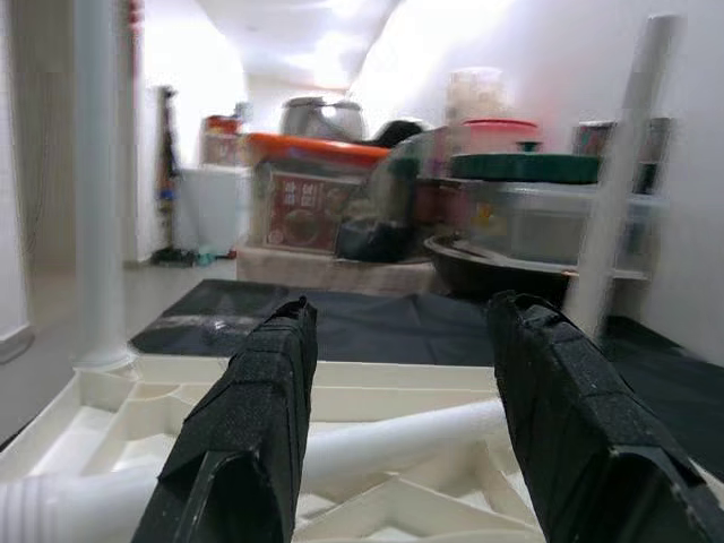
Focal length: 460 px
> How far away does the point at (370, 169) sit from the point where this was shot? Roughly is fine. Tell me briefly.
Measured from the camera, the point at (370, 169) is 1119mm away.
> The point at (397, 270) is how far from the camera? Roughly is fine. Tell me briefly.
The point at (397, 270) lies at roughly 1158mm from the camera.
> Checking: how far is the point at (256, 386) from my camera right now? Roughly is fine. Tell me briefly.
Seen from the camera, the point at (256, 386) lies at a depth of 71mm.
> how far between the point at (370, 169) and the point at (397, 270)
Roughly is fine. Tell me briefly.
The 3D distance between the point at (370, 169) and the point at (397, 270) comes to 262mm.
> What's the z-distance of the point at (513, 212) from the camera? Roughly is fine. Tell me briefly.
The distance from the camera to the point at (513, 212) is 827mm.
